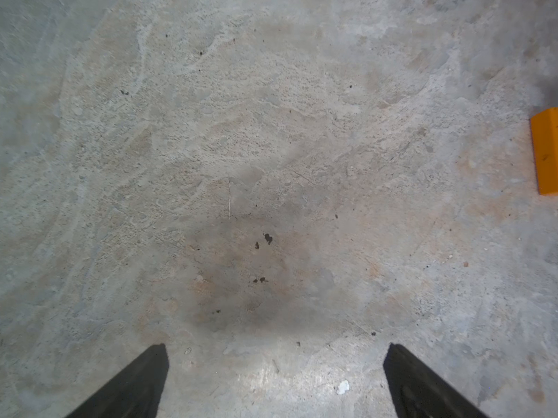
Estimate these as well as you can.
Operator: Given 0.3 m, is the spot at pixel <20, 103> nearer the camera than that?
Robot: Yep.
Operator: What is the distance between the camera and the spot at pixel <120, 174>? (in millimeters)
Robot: 156 mm or so.
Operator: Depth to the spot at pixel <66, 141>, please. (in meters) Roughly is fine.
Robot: 0.16 m from the camera.
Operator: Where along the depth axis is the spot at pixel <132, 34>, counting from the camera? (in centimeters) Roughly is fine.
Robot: I'd say 17 cm.
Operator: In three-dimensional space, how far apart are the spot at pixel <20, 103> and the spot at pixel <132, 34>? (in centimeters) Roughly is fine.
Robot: About 9 cm apart.
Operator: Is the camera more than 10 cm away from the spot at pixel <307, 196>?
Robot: Yep.
